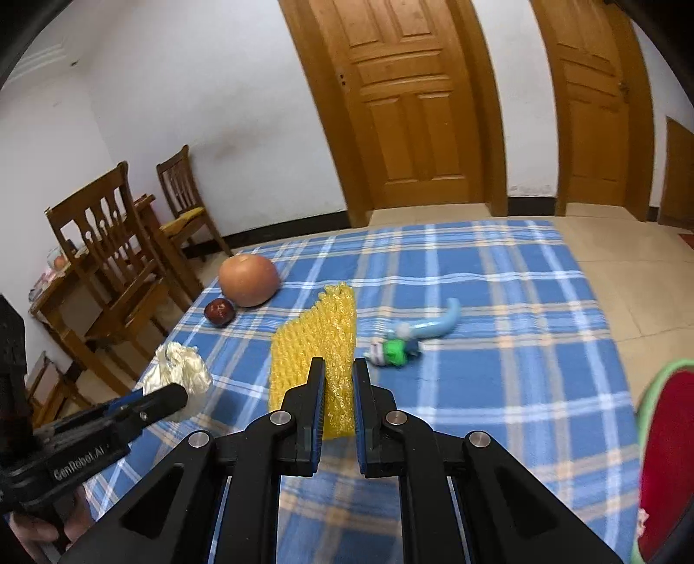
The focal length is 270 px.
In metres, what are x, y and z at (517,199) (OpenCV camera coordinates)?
(1.015, -0.564, 1.229)

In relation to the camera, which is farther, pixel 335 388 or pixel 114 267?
pixel 114 267

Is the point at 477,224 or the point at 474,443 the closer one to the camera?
the point at 474,443

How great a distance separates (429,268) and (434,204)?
1538 mm

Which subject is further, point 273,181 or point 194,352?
point 273,181

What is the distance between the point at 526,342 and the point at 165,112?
86.14 inches

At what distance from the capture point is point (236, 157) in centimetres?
144.7

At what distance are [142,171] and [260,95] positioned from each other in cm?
128.5

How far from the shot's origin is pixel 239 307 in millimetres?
339

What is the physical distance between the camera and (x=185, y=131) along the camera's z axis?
1330 millimetres

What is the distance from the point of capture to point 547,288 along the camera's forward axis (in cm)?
21.1

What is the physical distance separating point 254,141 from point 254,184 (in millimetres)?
300

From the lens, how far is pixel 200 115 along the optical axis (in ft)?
4.10

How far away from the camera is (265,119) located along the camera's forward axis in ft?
4.08

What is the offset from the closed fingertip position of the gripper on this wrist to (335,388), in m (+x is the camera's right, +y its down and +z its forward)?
(-0.004, 0.003, -0.018)

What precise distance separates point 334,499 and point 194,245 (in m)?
2.24

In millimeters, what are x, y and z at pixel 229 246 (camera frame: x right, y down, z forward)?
(-886, -404, 1975)

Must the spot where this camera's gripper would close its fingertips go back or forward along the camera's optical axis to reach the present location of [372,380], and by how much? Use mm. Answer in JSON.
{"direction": "forward", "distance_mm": 77}

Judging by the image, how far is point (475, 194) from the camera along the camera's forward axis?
4.849 feet

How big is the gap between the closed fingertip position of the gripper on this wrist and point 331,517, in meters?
0.11

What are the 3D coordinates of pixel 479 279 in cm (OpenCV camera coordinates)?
(14.3, -1.9, 25.2)

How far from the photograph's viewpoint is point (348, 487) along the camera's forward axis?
14.5 cm

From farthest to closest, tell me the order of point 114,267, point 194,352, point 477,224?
point 114,267 → point 477,224 → point 194,352

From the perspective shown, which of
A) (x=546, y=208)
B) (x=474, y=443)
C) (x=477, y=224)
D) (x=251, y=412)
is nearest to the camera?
(x=474, y=443)

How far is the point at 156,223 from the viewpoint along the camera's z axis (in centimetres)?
108.4

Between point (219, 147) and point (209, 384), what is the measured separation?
5.738 ft

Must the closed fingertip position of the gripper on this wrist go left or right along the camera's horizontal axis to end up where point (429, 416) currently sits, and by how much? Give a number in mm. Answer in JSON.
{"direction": "right", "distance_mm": 61}
